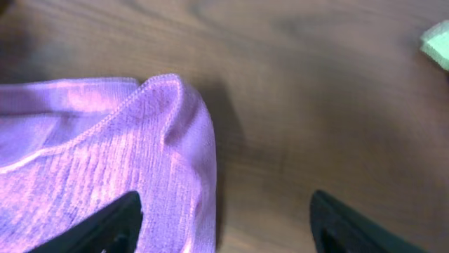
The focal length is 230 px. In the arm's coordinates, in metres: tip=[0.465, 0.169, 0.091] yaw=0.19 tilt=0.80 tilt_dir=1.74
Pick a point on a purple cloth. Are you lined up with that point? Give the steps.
Purple cloth: at (105, 137)
Where the gripper would land if it went straight down: (220, 211)
Error right in the picture ≈ -0.101 m
Error up in the picture ≈ 0.059 m
Picture right, in the arm's axes = (cos(yaw), sin(yaw)) = (cos(0.19), sin(0.19)) = (0.982, 0.189)
Picture up, in the arm's axes = (-sin(yaw), cos(yaw)) = (-0.189, 0.982)
Move = error right × picture right + error up × picture up = -0.101 × (0.982, 0.189) + 0.059 × (-0.189, 0.982) = (-0.110, 0.039) m
Target = tip + move = (0.465, 0.169) + (-0.110, 0.039) = (0.355, 0.208) m
Distance to move = √((-0.110)² + 0.039²) = 0.117 m
Lined up (within 0.02 m)? 0.117 ≥ 0.02, so no
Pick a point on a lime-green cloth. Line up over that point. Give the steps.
Lime-green cloth: at (436, 37)
Where the gripper would land if it went straight down: (220, 211)
Error right in the picture ≈ 0.220 m
Error up in the picture ≈ 0.170 m
Picture right, in the arm's axes = (cos(yaw), sin(yaw)) = (cos(0.19), sin(0.19)) = (0.982, 0.189)
Picture up, in the arm's axes = (-sin(yaw), cos(yaw)) = (-0.189, 0.982)
Move = error right × picture right + error up × picture up = 0.220 × (0.982, 0.189) + 0.170 × (-0.189, 0.982) = (0.184, 0.209) m
Target = tip + move = (0.465, 0.169) + (0.184, 0.209) = (0.649, 0.378) m
Distance to move = √(0.184² + 0.209²) = 0.278 m
Already lined up (within 0.02 m)? 0.278 ≥ 0.02, so no
